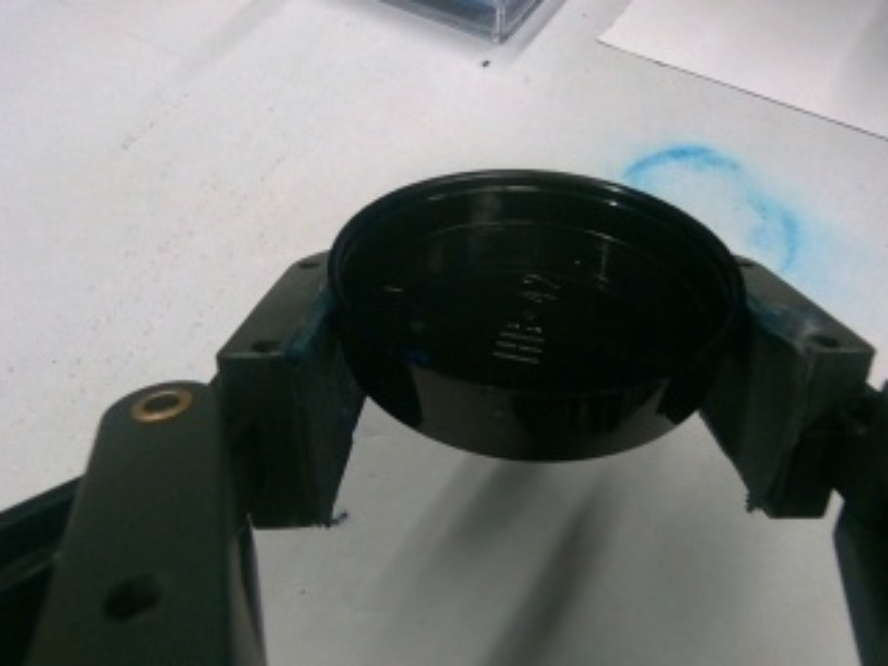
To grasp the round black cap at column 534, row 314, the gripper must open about 5.8 cm.
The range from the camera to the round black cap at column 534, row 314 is 9.9 cm.
